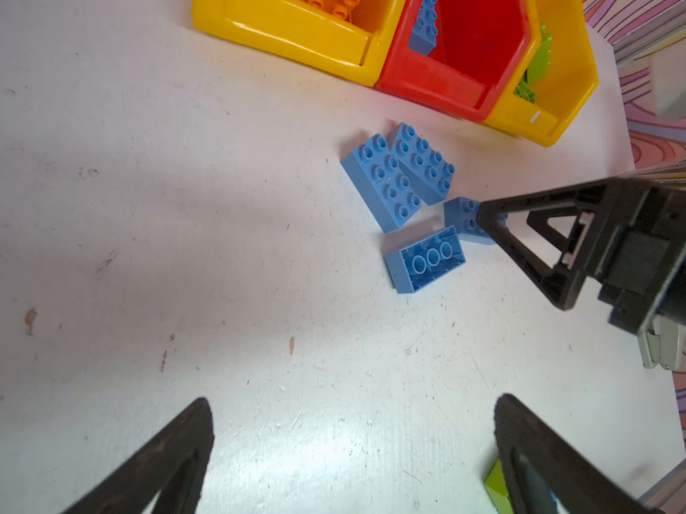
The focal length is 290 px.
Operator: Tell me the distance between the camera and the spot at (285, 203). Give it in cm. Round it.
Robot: 19 cm
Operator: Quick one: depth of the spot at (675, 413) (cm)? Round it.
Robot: 46 cm
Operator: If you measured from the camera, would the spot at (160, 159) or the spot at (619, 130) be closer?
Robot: the spot at (160, 159)
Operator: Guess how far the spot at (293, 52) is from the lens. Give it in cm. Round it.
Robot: 18 cm
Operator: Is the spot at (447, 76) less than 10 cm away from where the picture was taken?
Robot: no
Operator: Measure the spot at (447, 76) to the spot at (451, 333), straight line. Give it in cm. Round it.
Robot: 20 cm
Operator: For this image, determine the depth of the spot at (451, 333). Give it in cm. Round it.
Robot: 25 cm
